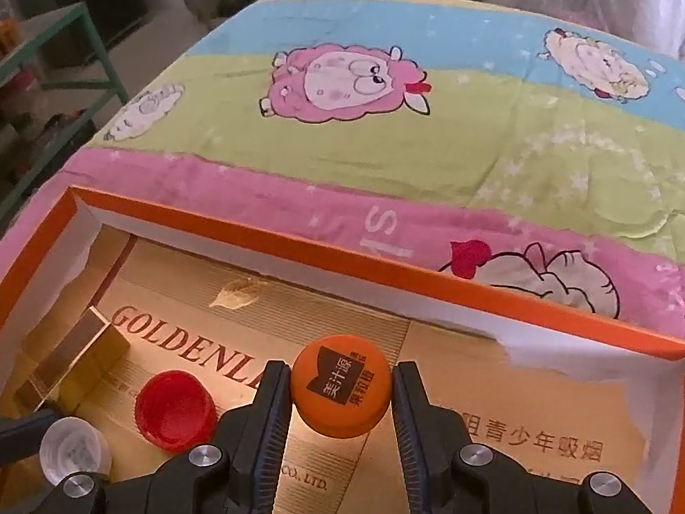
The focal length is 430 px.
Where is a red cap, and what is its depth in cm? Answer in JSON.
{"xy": [173, 412], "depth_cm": 14.6}
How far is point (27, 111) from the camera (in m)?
1.433
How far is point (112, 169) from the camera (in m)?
0.250
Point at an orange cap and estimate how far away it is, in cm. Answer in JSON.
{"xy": [339, 377], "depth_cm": 11.8}
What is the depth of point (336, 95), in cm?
26.6
